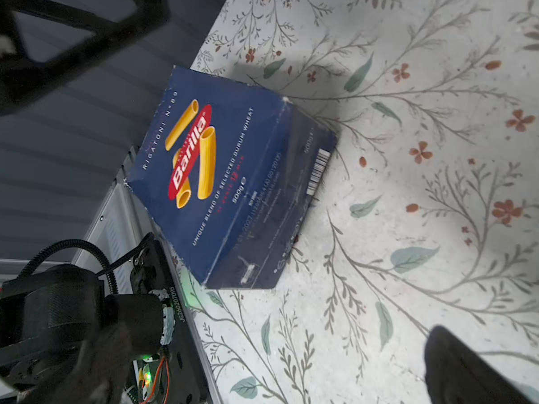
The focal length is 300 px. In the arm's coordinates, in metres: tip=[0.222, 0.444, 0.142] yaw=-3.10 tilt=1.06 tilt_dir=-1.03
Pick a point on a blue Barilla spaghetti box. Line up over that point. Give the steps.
Blue Barilla spaghetti box: pixel (225, 174)
Where the gripper would land: (410, 324)
Error right in the picture ≈ -0.098 m
Error up in the picture ≈ 0.098 m
Picture right, in the arm's axes = (cos(yaw), sin(yaw)) = (cos(-3.10), sin(-3.10)) = (-0.999, -0.042)
Picture up, in the arm's axes = (-sin(yaw), cos(yaw)) = (0.042, -0.999)
Move = error right * picture right + error up * picture up = -0.098 * (-0.999, -0.042) + 0.098 * (0.042, -0.999) = (0.102, -0.094) m
Target = tip + move = (0.222, 0.444) + (0.102, -0.094) = (0.324, 0.350) m
Length of the move = sqrt(0.102^2 + (-0.094)^2) = 0.139 m
Lined up before the move (within 0.02 m)? 0.139 >= 0.02, so no
